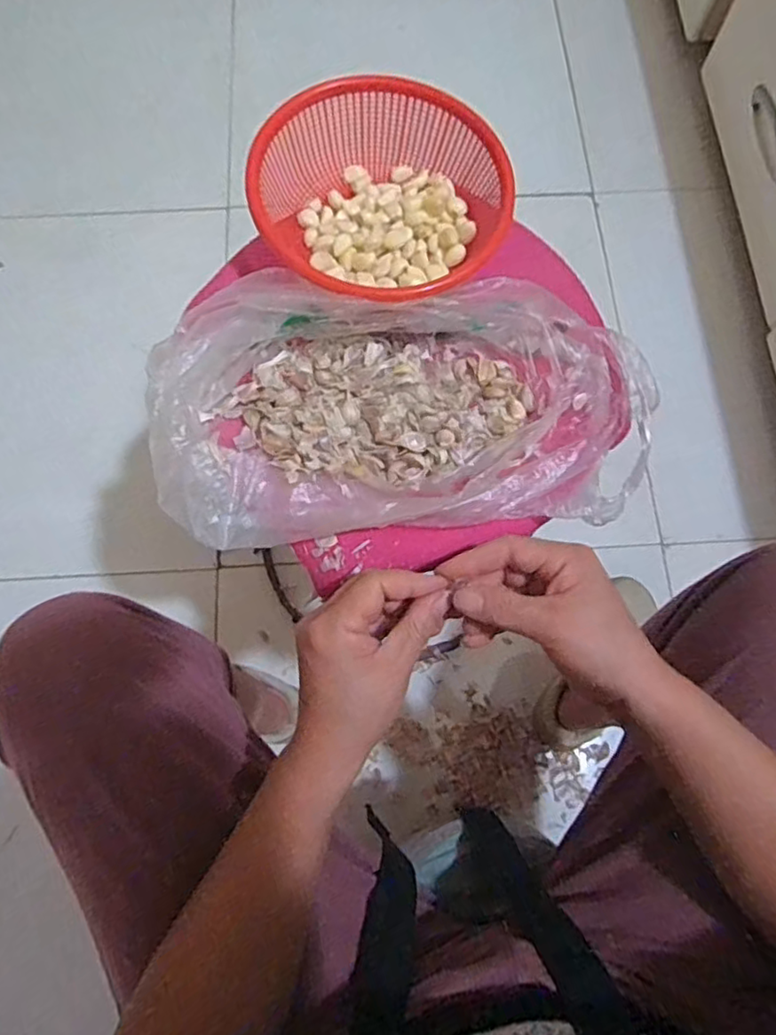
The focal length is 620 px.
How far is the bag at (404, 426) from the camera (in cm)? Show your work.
Opposite edges: (147, 423), (654, 382)
Physical span ~ 31.7 cm
Span in pixels = sqrt((654 - 147)**2 + (423 - 382)**2) = 509 px
Depth = focal length * physical span / span in pixels = 620 * 31.7 / 509 = 38.6 cm
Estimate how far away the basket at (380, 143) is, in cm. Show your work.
Opposite edges: (244, 190), (516, 190)
Physical span ~ 18.3 cm
Span in pixels = 516 - 244 = 272 px
Depth = focal length * physical span / span in pixels = 620 * 18.3 / 272 = 41.7 cm
